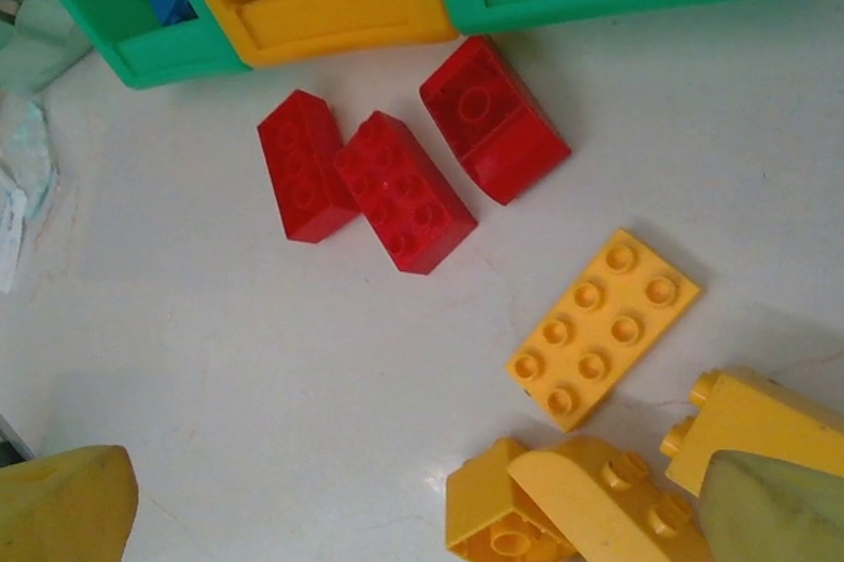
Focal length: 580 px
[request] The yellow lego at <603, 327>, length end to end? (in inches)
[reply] 2.4 in
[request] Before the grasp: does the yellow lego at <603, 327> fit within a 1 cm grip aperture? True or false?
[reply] False
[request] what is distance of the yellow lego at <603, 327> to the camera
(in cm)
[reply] 18.4 cm
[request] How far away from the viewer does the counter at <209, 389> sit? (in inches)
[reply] 12.8 in
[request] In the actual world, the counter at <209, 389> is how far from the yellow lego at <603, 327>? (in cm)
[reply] 23.1 cm
